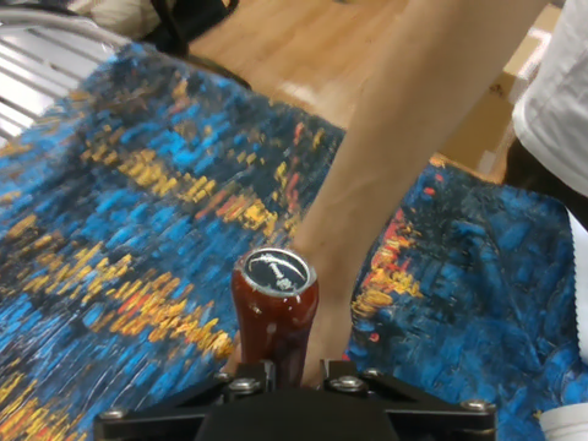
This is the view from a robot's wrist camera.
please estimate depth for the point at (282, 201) About 58.5 cm.
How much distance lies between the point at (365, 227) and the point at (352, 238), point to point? I get 1.1 cm.
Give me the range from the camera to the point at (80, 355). I'd say 47.9 cm.
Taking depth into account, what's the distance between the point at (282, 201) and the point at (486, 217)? Around 21.3 cm.
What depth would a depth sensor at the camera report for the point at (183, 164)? 61.4 cm or so.
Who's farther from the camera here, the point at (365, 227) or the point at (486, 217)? It would be the point at (486, 217).
